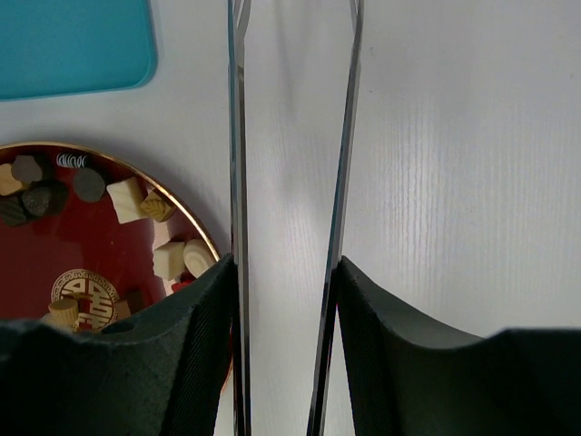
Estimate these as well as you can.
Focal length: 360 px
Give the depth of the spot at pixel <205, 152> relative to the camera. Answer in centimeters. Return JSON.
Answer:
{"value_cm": 29.1}
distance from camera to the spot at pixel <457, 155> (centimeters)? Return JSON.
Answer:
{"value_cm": 27.3}
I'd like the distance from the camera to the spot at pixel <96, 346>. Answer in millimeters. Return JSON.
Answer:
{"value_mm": 43}
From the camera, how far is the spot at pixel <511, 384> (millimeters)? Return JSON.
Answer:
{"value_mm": 34}
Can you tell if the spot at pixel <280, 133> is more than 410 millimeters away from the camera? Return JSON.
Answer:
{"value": false}
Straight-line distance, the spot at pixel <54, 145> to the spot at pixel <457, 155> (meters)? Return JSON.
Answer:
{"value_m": 0.314}
